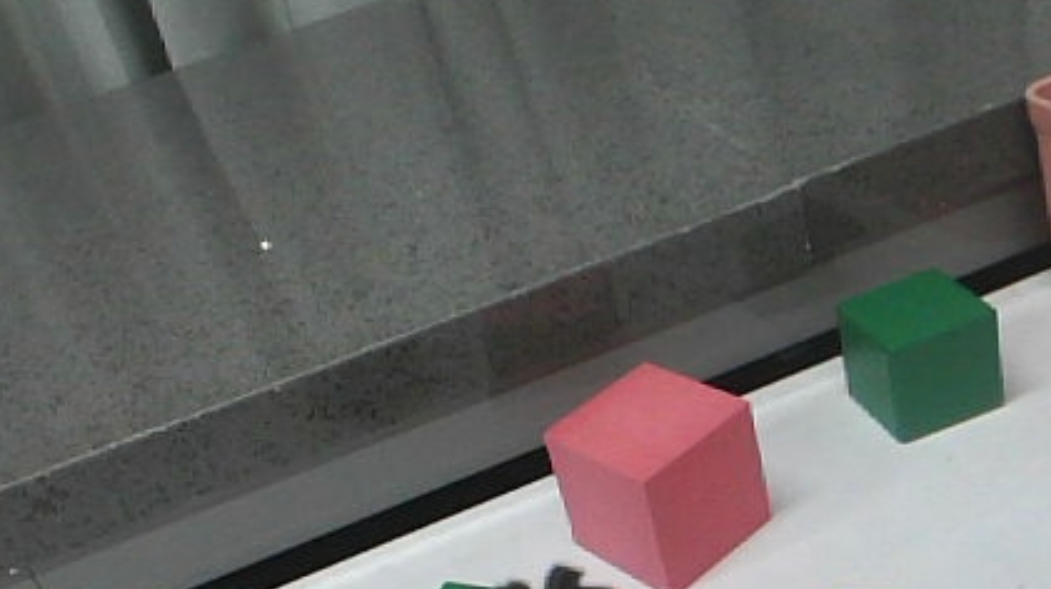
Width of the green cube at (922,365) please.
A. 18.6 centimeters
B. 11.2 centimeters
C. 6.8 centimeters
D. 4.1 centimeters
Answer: C.
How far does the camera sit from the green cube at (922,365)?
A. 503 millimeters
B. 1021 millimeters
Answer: A.
